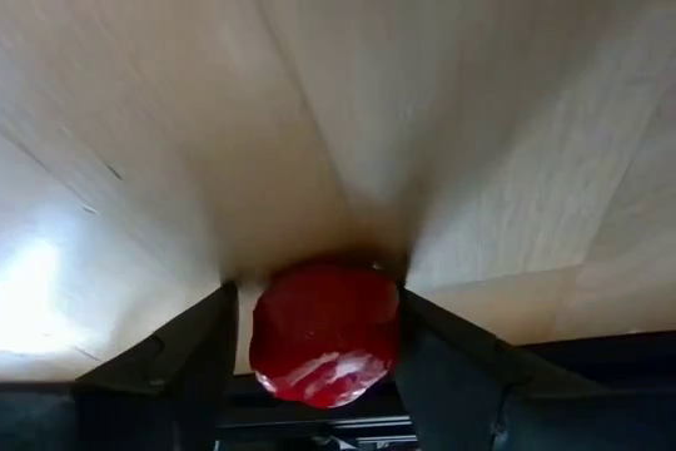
Q: What about the red tomato seen at (323,345), within 4.4 centimetres of the jaw tips? Return a boolean.
A: True
